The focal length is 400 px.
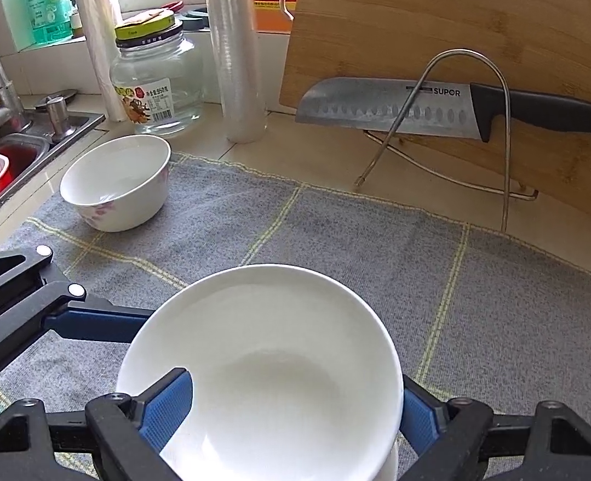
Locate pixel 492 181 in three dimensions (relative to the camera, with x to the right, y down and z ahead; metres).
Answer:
(0.197, -0.063, 0.375)

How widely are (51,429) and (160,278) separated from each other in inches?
9.33

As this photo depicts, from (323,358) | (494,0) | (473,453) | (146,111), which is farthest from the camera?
(146,111)

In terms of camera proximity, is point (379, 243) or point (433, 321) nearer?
point (433, 321)

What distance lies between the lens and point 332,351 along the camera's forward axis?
14.5 cm

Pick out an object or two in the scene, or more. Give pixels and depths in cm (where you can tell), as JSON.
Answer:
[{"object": "floral bowl", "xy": [118, 187]}, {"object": "plain white bowl", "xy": [281, 372], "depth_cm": 15.1}, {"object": "grey cloth", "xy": [469, 301], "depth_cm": 28.0}, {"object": "knife", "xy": [413, 111], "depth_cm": 32.5}, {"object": "cutting board", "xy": [496, 16], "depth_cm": 26.6}]

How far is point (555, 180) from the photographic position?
28.3 centimetres

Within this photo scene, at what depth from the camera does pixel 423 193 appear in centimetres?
36.7

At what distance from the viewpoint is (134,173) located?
0.383 m

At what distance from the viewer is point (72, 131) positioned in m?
0.529

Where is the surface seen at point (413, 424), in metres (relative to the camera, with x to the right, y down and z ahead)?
(0.034, 0.051, 0.103)

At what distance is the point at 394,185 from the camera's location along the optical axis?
0.377m

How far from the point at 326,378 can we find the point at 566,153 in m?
0.271

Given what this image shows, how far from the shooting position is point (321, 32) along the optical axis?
1.140 ft

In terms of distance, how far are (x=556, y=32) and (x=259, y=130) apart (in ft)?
1.052

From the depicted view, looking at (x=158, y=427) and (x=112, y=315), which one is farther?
(x=112, y=315)

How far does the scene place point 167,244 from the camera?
0.323 metres

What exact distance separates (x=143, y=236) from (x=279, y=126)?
0.718 feet
